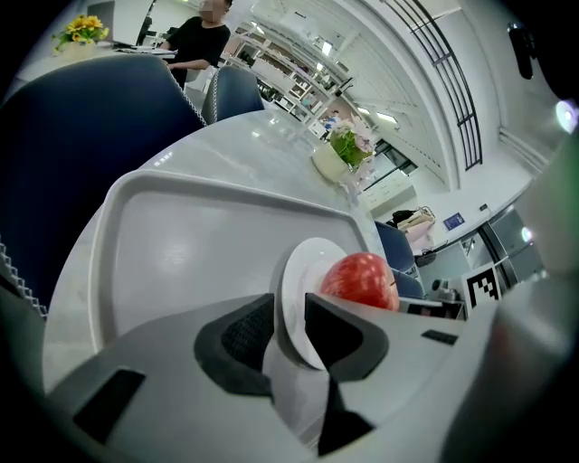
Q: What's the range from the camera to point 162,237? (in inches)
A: About 3.3 inches from the camera.
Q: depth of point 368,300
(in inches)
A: Around 4.1 inches.
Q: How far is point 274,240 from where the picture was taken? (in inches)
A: Roughly 6.0 inches.
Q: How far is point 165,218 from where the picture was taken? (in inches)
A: Around 3.6 inches.
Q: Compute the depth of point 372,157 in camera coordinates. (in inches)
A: 13.8 inches or so.
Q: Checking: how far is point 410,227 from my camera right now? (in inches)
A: Approximately 95.5 inches.
